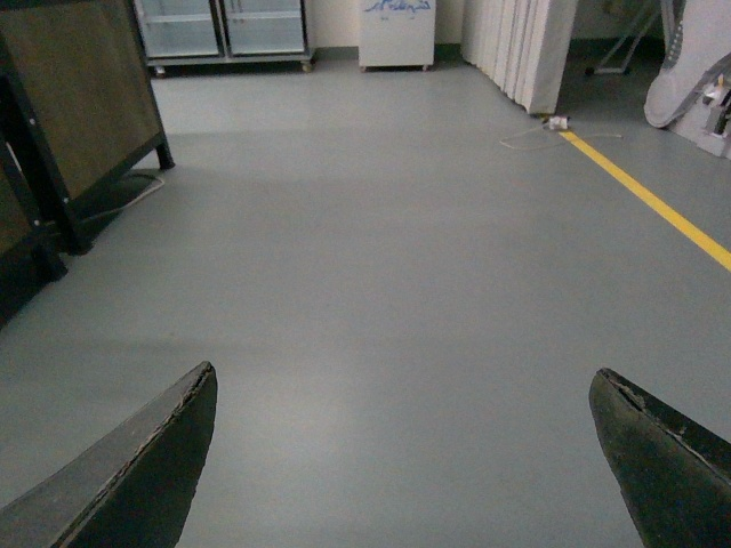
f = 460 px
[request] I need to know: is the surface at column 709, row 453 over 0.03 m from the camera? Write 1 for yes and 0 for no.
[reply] 1
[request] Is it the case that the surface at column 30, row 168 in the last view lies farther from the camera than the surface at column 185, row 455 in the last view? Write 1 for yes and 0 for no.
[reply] 1
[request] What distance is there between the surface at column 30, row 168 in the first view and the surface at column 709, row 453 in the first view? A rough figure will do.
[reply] 1.41 m
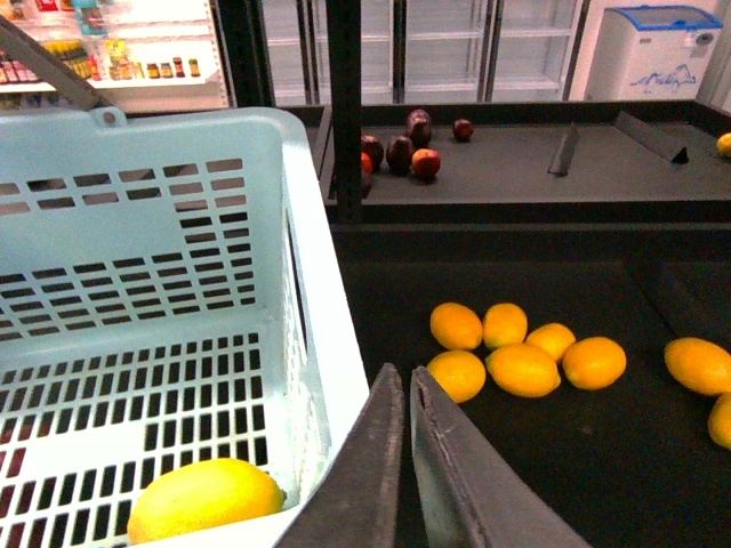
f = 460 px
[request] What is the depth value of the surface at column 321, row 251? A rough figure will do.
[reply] 0.22 m
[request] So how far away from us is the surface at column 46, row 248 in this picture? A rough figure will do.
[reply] 0.33 m
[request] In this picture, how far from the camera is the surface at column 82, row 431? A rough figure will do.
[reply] 0.36 m
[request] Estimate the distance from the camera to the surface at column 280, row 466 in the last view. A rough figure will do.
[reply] 0.33 m
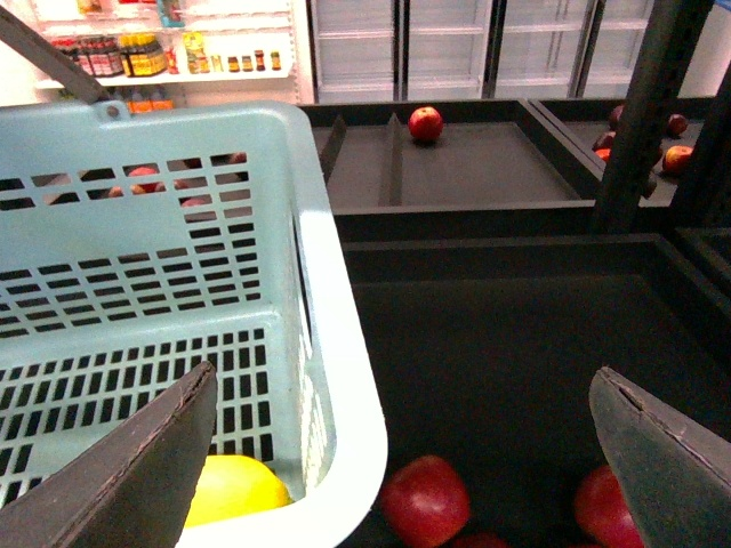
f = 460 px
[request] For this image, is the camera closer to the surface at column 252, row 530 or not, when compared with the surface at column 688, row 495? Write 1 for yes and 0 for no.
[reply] 0
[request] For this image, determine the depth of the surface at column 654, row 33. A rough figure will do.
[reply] 0.60 m
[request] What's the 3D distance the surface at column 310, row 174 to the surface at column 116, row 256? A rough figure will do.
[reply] 0.20 m
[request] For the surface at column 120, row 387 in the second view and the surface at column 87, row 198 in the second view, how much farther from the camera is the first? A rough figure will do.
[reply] 0.06 m
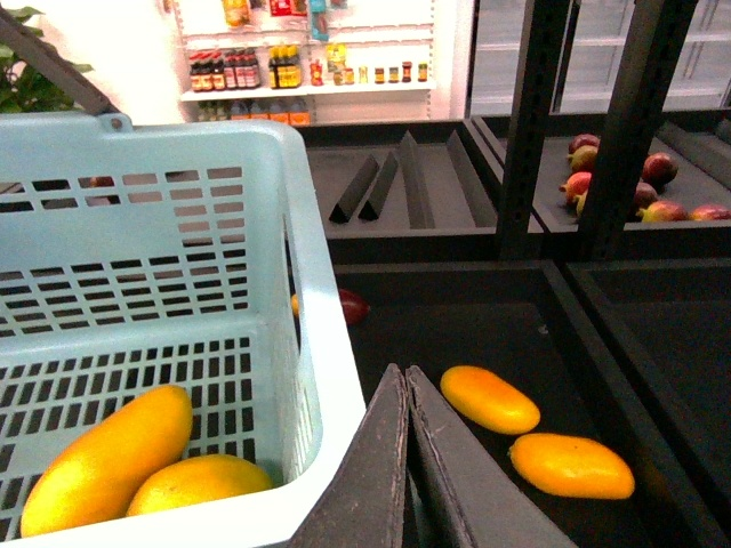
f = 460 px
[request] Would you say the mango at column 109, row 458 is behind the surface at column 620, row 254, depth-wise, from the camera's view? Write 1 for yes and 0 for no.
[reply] 0
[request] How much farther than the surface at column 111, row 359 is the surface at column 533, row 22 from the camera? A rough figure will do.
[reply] 0.20 m
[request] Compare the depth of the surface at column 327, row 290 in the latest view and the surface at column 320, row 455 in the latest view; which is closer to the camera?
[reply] the surface at column 320, row 455 in the latest view
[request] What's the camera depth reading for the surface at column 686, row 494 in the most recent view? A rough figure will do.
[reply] 0.44 m
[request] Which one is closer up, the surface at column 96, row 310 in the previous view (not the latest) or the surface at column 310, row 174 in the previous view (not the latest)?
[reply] the surface at column 310, row 174 in the previous view (not the latest)
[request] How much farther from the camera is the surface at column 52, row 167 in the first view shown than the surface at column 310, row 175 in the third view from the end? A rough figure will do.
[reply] 0.90 m
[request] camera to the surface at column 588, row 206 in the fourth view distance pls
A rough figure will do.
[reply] 0.77 m
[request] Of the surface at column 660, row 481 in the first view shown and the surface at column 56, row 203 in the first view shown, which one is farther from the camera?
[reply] the surface at column 56, row 203 in the first view shown
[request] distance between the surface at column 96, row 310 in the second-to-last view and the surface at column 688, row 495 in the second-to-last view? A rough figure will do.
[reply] 0.42 m
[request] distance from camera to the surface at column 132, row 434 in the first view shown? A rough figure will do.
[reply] 0.07 m
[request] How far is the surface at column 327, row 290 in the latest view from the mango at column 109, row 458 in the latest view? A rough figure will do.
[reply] 0.20 m
